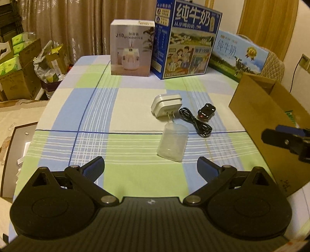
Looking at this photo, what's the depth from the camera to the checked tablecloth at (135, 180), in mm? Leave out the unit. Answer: 234
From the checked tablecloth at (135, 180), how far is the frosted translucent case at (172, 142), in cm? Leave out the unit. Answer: 11.3
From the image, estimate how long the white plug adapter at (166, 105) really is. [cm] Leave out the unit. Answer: 7.2
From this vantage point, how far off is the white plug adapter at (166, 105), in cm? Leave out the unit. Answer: 30.5
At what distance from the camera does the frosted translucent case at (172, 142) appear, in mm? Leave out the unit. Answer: 301
